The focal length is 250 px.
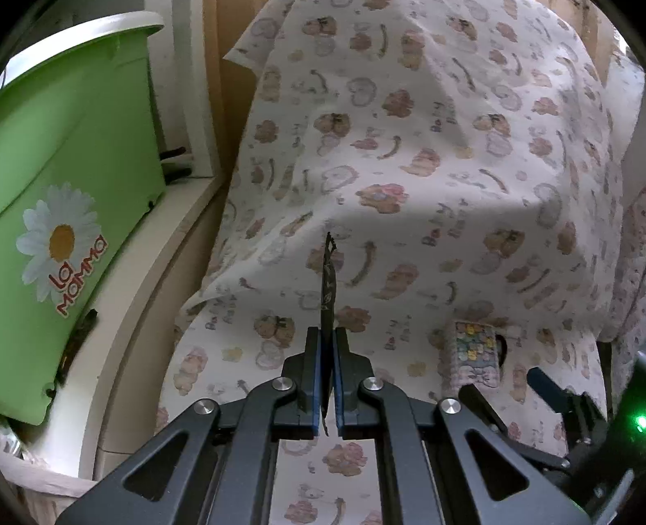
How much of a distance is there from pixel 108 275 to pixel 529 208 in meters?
0.41

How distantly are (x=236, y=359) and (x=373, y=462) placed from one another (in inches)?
5.83

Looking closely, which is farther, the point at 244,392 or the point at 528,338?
the point at 528,338

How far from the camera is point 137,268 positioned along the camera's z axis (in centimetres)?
23.4

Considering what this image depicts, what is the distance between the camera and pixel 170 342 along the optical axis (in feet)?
0.91

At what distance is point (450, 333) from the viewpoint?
20.5cm

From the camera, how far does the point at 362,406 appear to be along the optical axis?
0.231 ft

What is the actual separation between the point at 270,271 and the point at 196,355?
114 millimetres

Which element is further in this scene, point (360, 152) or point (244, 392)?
point (360, 152)

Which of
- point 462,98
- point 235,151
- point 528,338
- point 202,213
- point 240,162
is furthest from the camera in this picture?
point 235,151

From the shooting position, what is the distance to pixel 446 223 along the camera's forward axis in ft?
0.48

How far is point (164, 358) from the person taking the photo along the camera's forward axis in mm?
264

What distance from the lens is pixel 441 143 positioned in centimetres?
18.8

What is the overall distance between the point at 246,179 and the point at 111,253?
7.94 inches

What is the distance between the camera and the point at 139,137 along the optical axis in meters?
0.22

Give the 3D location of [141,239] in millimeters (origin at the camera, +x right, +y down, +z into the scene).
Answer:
(-233, -31, 261)

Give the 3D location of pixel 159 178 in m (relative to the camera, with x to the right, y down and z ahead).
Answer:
(-0.235, -0.123, 0.294)

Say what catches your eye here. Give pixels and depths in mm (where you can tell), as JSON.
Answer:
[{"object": "white ledge", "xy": [157, 273], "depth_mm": 250}, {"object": "green bin", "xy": [74, 209]}, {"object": "thin dark wrapper", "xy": [327, 283], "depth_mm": 114}, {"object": "bear-print sheet", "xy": [427, 180], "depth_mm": 161}]
